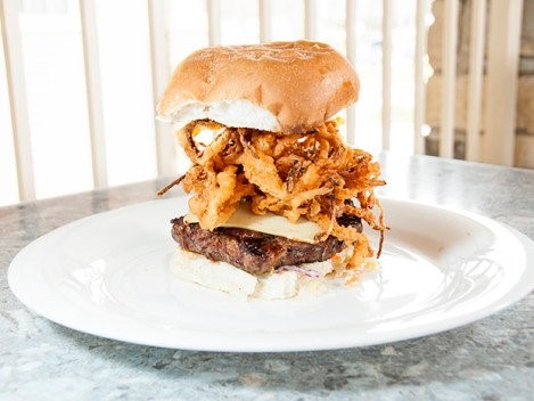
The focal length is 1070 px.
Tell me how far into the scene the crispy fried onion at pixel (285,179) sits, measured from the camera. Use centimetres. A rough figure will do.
Close to 60 centimetres.
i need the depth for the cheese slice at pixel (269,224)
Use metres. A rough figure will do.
Approximately 0.60 metres.
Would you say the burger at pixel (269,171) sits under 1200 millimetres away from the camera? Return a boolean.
True
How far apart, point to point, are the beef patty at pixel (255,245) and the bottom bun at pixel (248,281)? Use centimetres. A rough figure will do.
~2 centimetres
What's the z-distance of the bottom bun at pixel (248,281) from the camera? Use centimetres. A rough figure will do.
Roughly 59 centimetres from the viewpoint.
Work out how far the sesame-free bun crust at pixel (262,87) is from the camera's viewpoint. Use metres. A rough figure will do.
Roughly 0.58 metres from the viewpoint.
